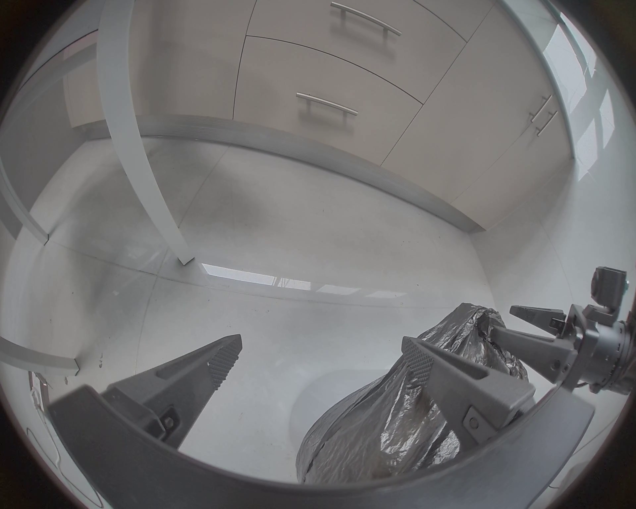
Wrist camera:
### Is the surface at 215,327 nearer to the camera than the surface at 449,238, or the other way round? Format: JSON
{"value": "surface at 215,327"}

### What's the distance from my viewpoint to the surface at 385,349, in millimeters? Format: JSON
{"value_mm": 324}

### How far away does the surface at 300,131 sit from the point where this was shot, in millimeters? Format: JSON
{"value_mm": 401}

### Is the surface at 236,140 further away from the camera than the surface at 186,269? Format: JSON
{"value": true}

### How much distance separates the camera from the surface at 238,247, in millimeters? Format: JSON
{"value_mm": 324}

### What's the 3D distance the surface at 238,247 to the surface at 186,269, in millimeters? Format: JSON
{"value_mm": 108}

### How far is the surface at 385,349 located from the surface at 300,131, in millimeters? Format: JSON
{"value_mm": 574}

